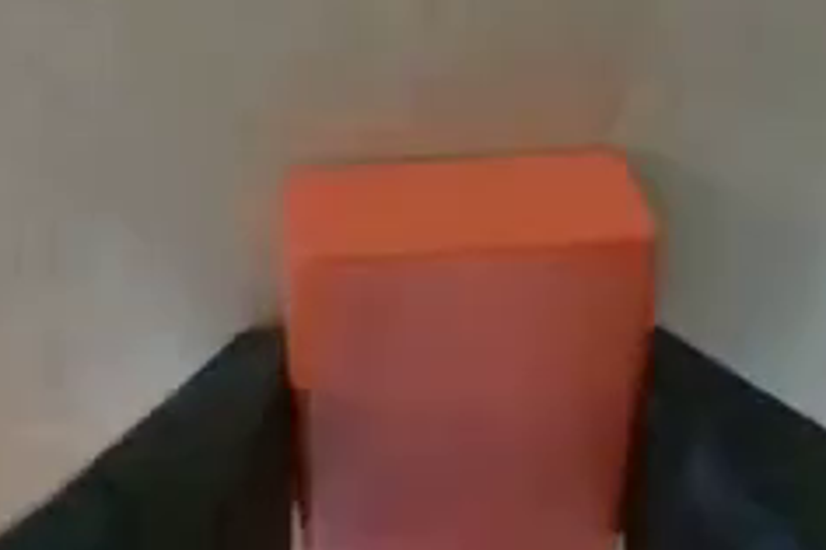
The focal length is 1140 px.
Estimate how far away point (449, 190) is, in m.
0.09
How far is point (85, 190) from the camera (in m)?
0.10
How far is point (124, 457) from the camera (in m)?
0.08
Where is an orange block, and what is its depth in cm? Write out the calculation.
Location: (467, 264)
Edges: (306, 457), (624, 445)
Apparent size = √((624 − 306)² + (457 − 445)²) = 318 px
Physical size ≈ 2.6 cm
Distance = focal length × physical size ÷ apparent size = 1140 × 2.6 ÷ 318 = 9.3 cm
